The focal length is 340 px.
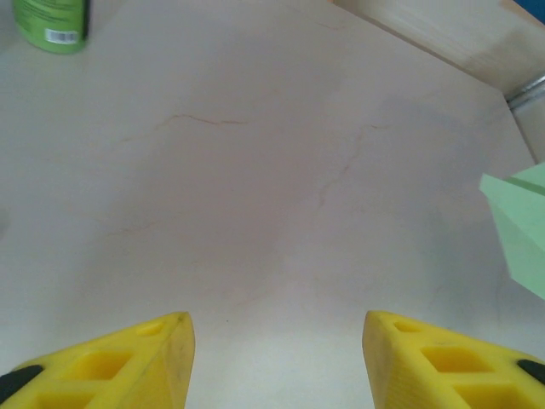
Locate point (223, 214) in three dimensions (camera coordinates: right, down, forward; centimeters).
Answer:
(-4.0, 0.8, 27.3)

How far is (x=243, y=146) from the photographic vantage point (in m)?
0.312

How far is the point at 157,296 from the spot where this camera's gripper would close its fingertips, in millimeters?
154

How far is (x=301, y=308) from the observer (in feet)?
0.895

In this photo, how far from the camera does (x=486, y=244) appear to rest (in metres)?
0.449

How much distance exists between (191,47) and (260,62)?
7.8 centimetres

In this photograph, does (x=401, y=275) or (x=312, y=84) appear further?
(x=312, y=84)

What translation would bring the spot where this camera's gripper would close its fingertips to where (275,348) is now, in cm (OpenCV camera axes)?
(0.0, 7.2, 15.5)

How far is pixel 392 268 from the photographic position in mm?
341

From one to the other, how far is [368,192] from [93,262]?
276mm

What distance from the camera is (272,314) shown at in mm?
258

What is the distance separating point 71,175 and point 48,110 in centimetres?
5.4

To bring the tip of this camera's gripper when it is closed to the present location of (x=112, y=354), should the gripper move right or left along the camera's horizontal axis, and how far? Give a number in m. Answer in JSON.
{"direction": "left", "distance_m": 0.036}

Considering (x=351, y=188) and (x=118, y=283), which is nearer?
(x=118, y=283)

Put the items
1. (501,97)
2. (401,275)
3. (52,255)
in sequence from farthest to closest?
(501,97) → (401,275) → (52,255)

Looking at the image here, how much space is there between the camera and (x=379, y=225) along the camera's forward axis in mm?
359

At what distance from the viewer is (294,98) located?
0.374m

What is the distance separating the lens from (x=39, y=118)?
23.3 cm

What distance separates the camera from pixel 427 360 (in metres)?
0.068

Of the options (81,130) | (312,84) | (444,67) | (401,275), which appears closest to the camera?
(81,130)

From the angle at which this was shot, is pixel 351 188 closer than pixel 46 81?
No

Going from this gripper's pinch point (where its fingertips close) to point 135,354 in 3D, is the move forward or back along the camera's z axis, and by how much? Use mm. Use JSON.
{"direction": "back", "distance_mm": 24}

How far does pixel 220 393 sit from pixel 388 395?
0.573 feet

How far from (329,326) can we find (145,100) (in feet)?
0.802

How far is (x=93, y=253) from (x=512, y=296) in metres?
0.482

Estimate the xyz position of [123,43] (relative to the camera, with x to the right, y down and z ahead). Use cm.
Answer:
(-13.3, -14.2, 29.3)

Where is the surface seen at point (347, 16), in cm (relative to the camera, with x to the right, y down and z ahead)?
(11.6, -29.1, 51.6)
